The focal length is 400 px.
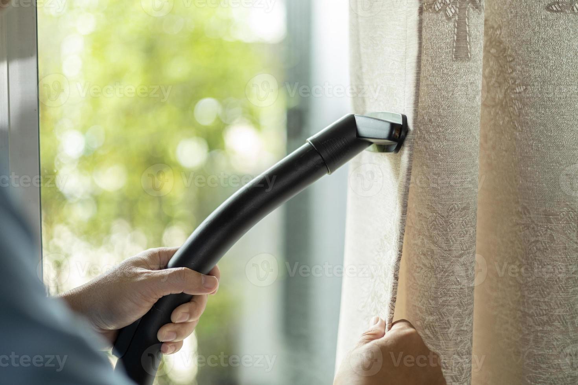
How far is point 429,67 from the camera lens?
459mm

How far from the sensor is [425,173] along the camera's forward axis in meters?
0.48

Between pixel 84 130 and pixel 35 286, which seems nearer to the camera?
pixel 35 286

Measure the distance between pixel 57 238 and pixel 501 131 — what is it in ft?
2.67

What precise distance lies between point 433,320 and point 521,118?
0.95ft

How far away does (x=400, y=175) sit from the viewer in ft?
1.58

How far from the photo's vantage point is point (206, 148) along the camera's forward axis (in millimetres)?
820

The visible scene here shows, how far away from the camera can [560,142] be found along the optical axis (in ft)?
1.72

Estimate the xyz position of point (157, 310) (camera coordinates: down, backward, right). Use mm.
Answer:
(157, -529, -174)

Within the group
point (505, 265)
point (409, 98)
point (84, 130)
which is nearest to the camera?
point (409, 98)

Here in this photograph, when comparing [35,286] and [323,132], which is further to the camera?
[323,132]

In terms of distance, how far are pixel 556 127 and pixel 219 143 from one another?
1.89ft

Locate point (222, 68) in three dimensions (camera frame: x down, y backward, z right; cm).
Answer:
(-25, -81, -13)

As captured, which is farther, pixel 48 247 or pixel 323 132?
pixel 48 247

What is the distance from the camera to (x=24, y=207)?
2.49ft

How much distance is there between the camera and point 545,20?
0.51 meters

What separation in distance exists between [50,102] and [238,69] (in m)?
0.36

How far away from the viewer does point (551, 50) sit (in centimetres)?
51

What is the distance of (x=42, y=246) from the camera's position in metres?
0.79

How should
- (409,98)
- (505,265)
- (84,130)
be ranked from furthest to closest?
(84,130) > (505,265) > (409,98)

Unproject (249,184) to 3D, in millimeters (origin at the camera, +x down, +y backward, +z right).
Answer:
(-10, -496, -49)

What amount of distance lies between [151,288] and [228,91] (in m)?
0.44

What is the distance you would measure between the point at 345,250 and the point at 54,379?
0.51m
